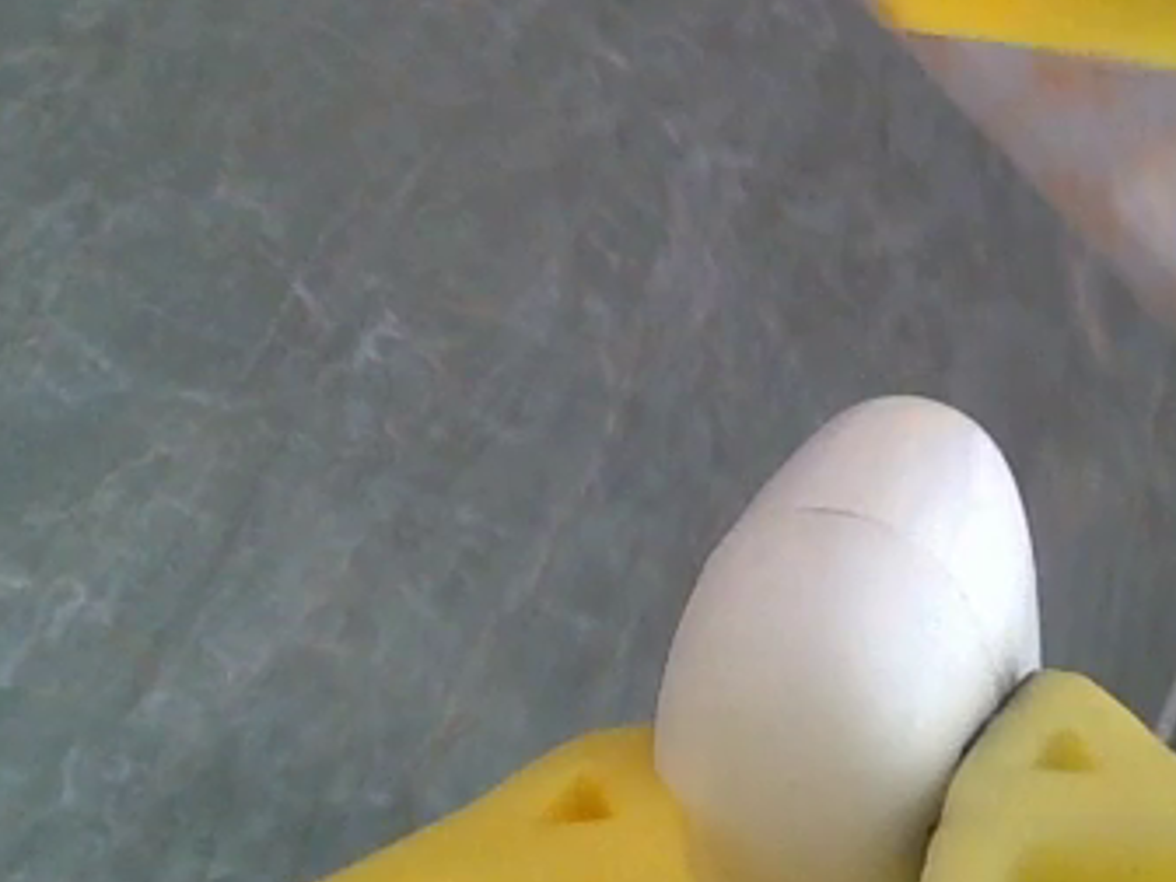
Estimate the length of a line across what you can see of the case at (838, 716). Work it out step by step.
True size ≈ 1.8 cm
Opposite edges: (670, 657), (957, 758)
Size in the image = √((957 − 670)² + (758 − 657)²) = 304 px
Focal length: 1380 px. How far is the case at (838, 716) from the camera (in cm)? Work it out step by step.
Distance = focal length × true size / size in the image = 1380 × 1.8 / 304 = 8.2 cm
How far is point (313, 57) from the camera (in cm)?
52.4
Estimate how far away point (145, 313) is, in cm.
44.1
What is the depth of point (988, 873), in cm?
6.8
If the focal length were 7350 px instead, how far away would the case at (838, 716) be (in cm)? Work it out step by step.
Distance = focal length × true size / size in the image = 7350 × 1.8 / 304 = 43.5 cm
